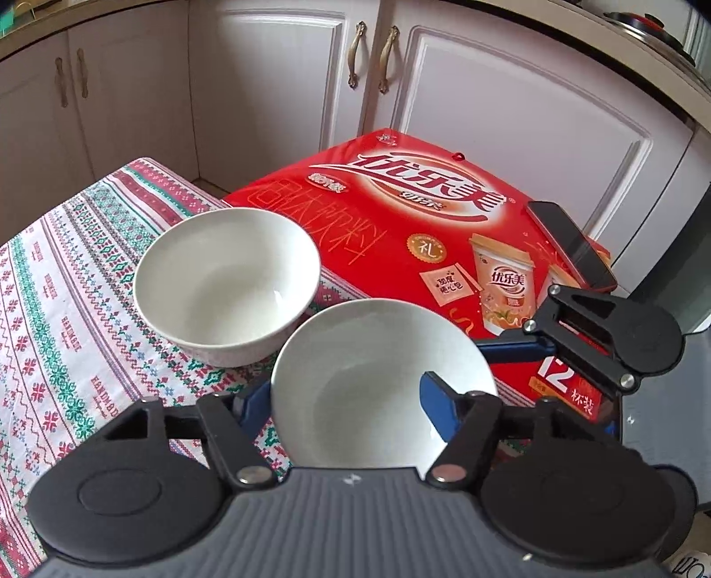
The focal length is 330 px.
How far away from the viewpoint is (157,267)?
0.182m

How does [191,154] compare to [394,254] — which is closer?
[394,254]

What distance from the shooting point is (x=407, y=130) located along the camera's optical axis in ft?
1.929

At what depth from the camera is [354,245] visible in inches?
11.75

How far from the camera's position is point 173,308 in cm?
18.8

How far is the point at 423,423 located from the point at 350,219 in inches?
8.49

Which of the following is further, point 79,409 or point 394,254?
point 394,254

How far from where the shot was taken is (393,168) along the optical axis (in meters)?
0.402

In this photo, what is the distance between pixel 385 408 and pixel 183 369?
0.129m

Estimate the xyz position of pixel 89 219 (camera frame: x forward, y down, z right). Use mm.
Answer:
(265, -85, -282)

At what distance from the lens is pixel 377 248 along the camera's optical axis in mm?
301

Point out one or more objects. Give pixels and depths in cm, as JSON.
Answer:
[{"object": "patterned counter", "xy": [67, 311], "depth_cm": 19.6}, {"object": "phone", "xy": [573, 244], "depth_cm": 36.0}, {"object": "red box", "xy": [422, 213], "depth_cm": 34.9}]

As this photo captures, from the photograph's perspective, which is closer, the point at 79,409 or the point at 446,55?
the point at 79,409

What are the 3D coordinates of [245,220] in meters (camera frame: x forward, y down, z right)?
(0.213, -0.053, -0.073)

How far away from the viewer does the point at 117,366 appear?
0.180 m

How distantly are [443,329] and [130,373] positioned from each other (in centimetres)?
19.7

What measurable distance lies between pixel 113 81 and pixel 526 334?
103.1 cm

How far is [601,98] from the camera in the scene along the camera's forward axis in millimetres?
338
